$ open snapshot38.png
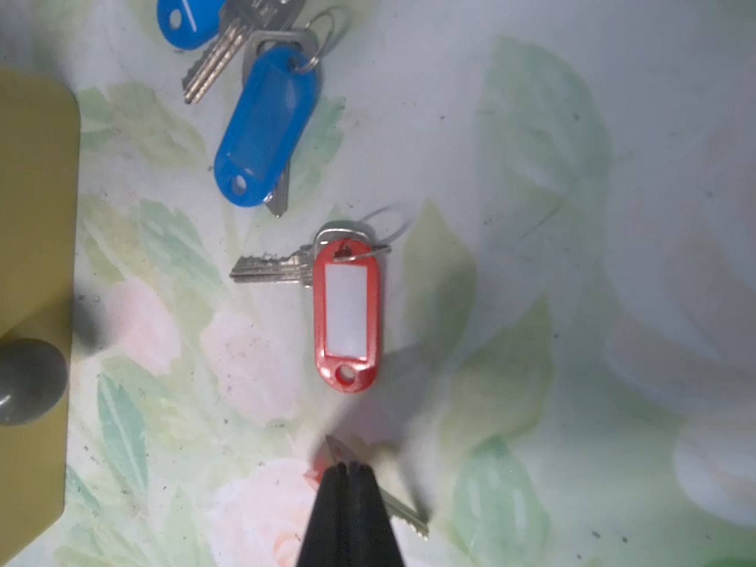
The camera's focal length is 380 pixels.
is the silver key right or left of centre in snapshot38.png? left
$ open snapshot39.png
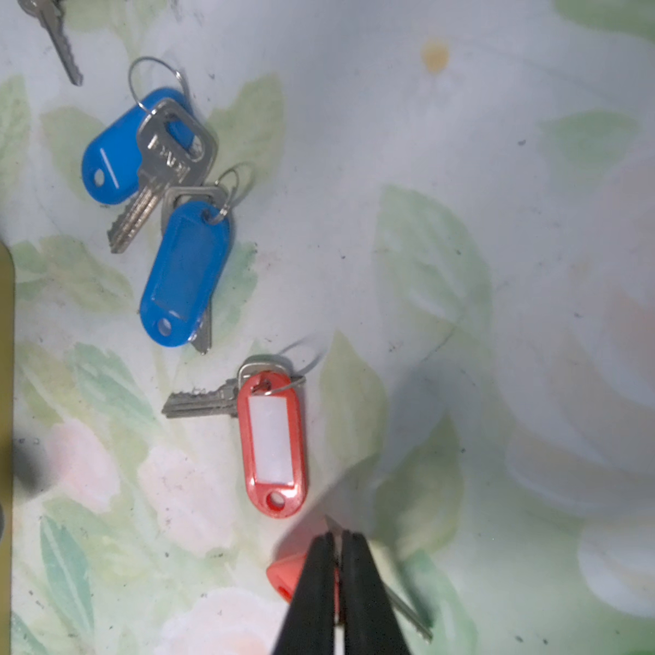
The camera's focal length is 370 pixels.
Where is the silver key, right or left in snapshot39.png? left
